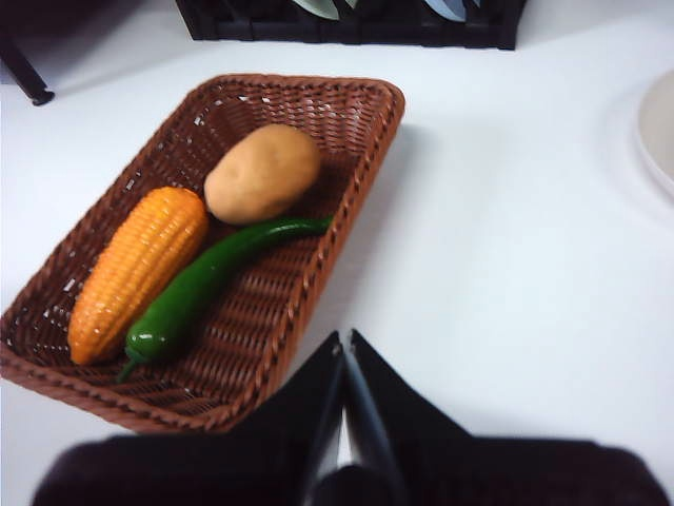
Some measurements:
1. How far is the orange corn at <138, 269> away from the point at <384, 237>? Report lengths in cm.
Around 18 cm.
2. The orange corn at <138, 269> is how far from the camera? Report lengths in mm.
Roughly 314 mm from the viewpoint.
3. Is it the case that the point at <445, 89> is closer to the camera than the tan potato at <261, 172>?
No.
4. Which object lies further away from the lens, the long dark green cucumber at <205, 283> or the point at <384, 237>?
It would be the point at <384, 237>.
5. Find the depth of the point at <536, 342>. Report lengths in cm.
I'd estimate 29 cm.
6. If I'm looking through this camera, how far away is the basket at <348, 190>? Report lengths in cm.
Somewhere near 31 cm.
